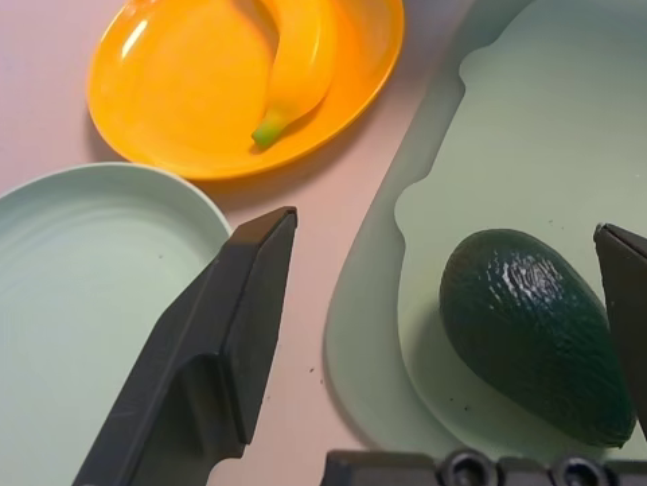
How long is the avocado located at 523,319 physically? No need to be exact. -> Approx. 0.08 metres.
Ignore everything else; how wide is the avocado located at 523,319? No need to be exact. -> Approx. 0.05 metres.
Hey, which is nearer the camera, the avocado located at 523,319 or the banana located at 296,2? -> The avocado.
